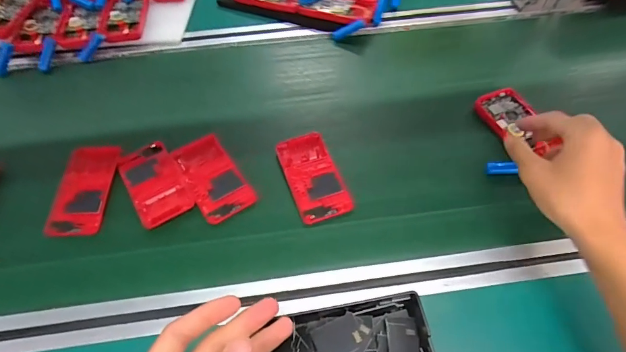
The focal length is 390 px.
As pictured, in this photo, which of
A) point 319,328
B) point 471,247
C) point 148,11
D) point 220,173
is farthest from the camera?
point 148,11

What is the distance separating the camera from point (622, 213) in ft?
1.087

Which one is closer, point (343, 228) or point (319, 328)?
point (319, 328)

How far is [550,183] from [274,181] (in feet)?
0.955

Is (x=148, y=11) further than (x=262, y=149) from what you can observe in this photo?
Yes

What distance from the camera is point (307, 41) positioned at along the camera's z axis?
25.39 inches

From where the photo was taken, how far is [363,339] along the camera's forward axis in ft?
1.084

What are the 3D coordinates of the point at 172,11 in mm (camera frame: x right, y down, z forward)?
(-245, -287, 674)

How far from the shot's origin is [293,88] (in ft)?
2.045

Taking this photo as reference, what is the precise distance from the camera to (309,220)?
445 mm

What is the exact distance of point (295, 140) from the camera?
516 mm

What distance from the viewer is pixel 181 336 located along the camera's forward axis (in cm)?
25.7

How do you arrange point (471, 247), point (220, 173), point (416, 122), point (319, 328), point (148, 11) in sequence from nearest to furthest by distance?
point (319, 328)
point (471, 247)
point (220, 173)
point (416, 122)
point (148, 11)

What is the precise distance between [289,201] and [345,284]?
0.118m

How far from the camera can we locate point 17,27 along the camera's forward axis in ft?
2.056

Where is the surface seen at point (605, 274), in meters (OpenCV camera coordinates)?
(0.242, 0.082, 0.320)

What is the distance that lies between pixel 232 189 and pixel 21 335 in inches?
9.82

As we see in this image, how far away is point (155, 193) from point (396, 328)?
1.029ft

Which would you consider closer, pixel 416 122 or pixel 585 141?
pixel 585 141

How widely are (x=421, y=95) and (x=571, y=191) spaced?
0.289 m

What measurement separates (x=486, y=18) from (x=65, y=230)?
2.372ft

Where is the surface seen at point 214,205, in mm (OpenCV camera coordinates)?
(-116, 35, 458)

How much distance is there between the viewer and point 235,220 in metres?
0.456
